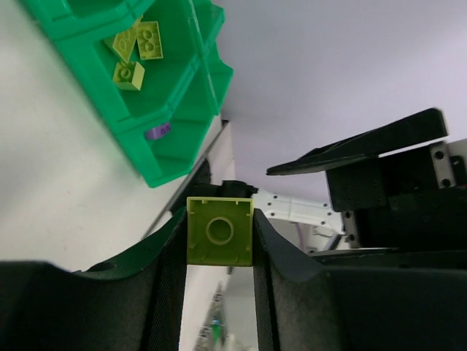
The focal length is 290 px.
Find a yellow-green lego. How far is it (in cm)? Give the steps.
Location: (220, 221)
Edges: (218, 264), (220, 197)
Size in pixels = sqrt((220 - 218)^2 + (264 - 197)^2) = 67 px
Actual size: about 3.3 cm
Depth = focal length * actual size / size in pixels = 290 * 3.3 / 67 = 14.3 cm
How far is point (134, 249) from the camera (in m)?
0.090
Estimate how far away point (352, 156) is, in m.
0.203
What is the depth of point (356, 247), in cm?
22.8
